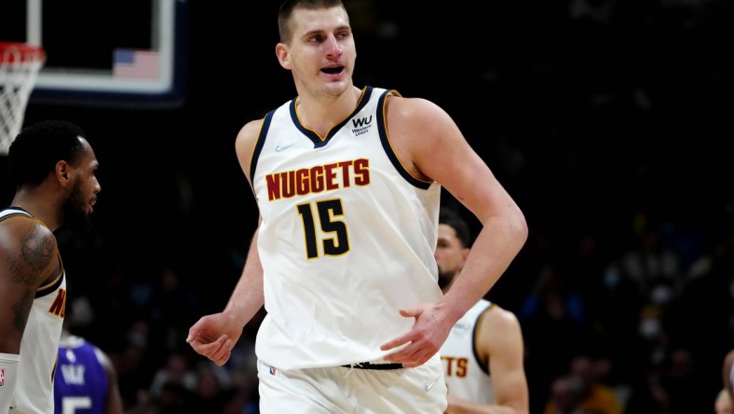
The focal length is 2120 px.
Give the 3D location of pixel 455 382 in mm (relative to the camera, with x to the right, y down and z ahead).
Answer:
(504, 1005, 12133)

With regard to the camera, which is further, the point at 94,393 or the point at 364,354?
the point at 94,393

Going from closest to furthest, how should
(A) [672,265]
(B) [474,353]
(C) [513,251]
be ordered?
(C) [513,251]
(B) [474,353]
(A) [672,265]

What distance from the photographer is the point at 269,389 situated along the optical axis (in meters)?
8.45

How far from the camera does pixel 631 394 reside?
815 inches

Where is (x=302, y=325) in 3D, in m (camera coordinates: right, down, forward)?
(-0.26, 0.47, 8.37)

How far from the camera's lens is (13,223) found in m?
8.77

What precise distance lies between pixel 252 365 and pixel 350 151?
1492 centimetres

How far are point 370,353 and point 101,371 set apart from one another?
643 cm

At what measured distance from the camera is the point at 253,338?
24.4 metres

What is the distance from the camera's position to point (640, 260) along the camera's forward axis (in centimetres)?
2409

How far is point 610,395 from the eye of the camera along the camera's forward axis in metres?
20.9

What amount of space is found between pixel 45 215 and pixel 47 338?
1.76 feet

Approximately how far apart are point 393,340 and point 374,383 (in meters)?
0.81

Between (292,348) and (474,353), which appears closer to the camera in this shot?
(292,348)

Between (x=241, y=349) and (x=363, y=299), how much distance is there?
15619 mm

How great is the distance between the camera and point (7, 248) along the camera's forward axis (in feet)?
28.1

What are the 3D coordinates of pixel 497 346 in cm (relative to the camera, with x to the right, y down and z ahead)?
(73, 78, 1189)

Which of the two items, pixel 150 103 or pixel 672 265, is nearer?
pixel 150 103

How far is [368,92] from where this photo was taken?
29.2 ft

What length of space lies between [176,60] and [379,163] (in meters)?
5.84

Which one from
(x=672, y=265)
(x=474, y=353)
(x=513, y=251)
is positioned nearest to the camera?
(x=513, y=251)

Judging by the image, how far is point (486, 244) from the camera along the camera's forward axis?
7852 mm
